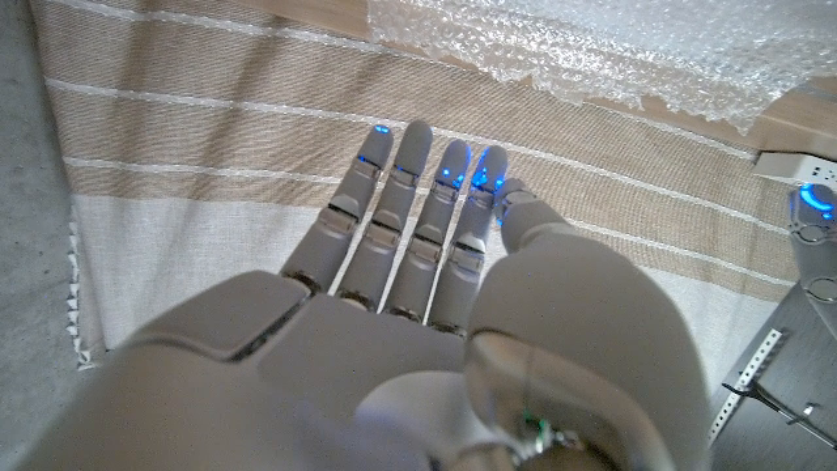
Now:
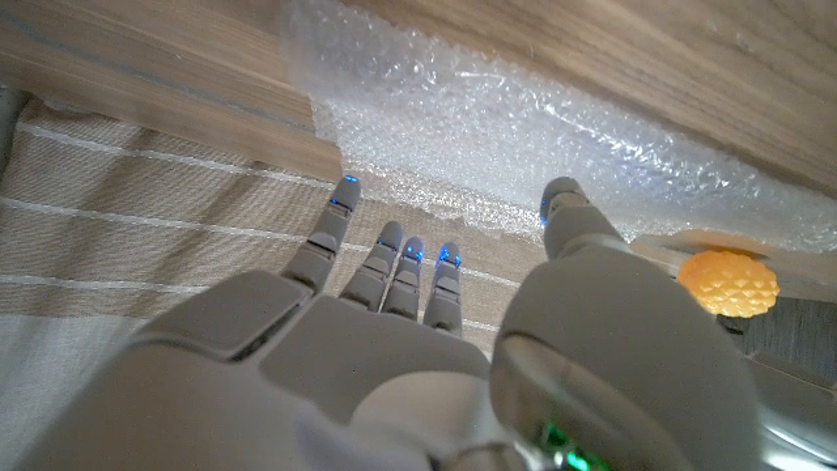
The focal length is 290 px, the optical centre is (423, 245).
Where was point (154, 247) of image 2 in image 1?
[196, 129]
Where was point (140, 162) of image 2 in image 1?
[156, 28]
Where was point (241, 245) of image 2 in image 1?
[277, 124]
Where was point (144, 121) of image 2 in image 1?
out of view
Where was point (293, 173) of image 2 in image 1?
[319, 30]
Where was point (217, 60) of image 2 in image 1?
out of view
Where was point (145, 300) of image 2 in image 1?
[202, 183]
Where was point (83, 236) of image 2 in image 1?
[130, 118]
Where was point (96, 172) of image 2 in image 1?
[118, 43]
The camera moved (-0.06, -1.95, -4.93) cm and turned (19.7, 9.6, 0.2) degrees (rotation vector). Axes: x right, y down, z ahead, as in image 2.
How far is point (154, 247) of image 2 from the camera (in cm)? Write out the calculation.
Match in image 1: (196, 129)
Lens distortion: small, but non-square pixels can throw off triangulation
Depth by eye: about 51.3 cm
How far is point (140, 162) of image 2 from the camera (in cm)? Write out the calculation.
Match in image 1: (156, 28)
Lens distortion: small, but non-square pixels can throw off triangulation
Depth by eye: about 50.3 cm
